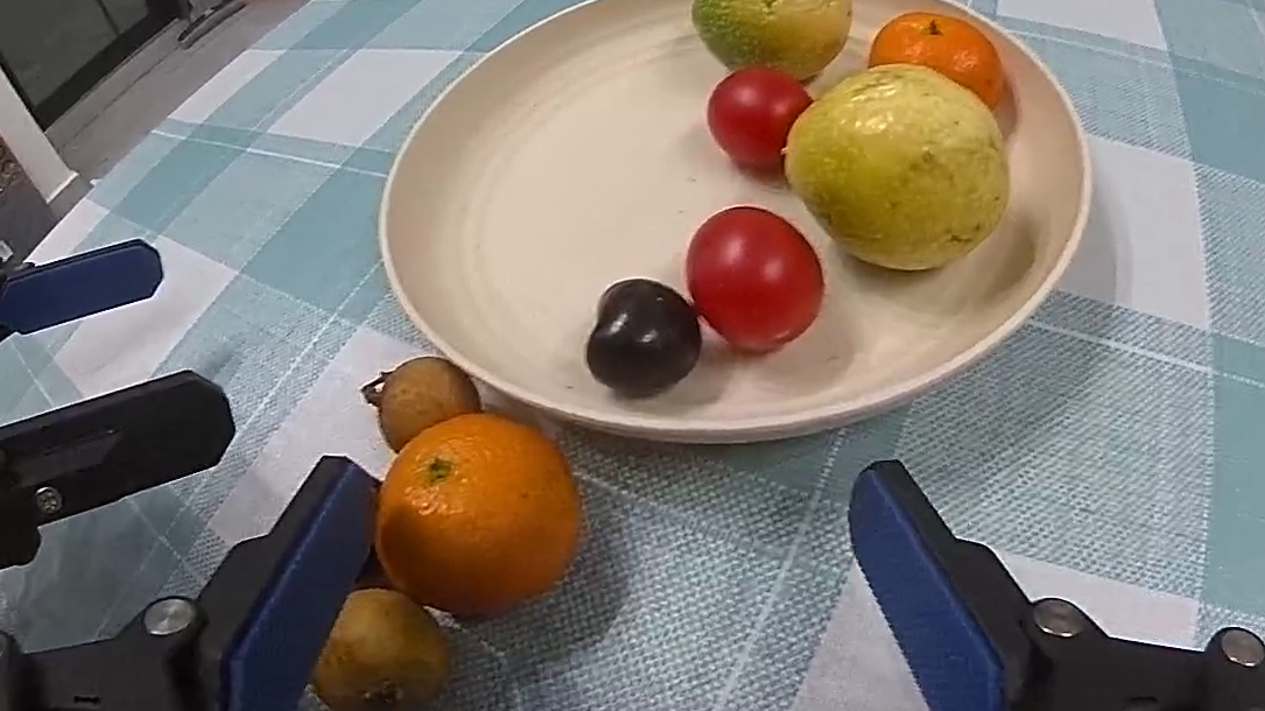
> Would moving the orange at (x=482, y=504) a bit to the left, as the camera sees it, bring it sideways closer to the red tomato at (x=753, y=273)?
no
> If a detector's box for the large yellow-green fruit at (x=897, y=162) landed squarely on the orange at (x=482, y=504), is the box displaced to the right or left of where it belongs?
left
